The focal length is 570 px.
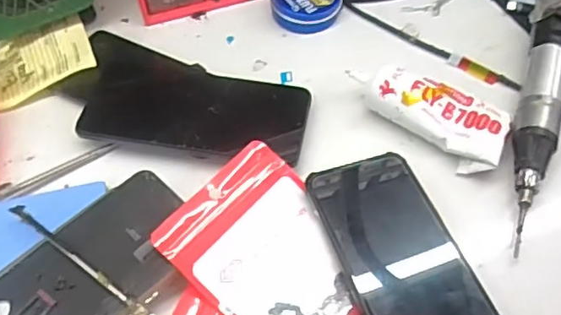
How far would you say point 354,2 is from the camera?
1.727 feet

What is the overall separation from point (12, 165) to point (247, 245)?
19.6 centimetres

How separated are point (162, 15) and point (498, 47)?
0.303 meters

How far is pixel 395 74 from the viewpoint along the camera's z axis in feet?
1.410

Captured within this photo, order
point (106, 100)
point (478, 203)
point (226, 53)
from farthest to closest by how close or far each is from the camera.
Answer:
point (226, 53)
point (106, 100)
point (478, 203)

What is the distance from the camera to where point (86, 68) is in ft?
1.544

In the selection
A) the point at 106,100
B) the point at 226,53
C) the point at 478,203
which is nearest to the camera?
the point at 478,203

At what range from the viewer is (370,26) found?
50.7 cm

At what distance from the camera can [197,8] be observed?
533 millimetres

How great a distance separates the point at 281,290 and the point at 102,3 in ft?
1.110

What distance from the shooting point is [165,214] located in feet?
1.238

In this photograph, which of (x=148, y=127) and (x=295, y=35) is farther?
(x=295, y=35)

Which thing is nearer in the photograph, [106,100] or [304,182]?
[304,182]

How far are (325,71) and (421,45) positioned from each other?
0.089m

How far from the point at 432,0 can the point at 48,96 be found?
351mm

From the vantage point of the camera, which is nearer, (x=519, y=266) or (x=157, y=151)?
(x=519, y=266)

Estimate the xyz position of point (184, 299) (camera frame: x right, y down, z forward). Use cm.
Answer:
(-6.0, 8.8, 36.0)

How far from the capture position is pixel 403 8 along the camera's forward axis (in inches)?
20.57

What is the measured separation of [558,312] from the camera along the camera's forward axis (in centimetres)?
35.0

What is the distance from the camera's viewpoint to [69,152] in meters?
0.440

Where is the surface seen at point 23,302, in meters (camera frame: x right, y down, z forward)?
(-0.155, 0.088, 0.352)

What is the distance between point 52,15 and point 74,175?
0.509ft

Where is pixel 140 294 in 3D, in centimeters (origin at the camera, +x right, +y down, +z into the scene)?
(-8.4, 8.2, 34.8)
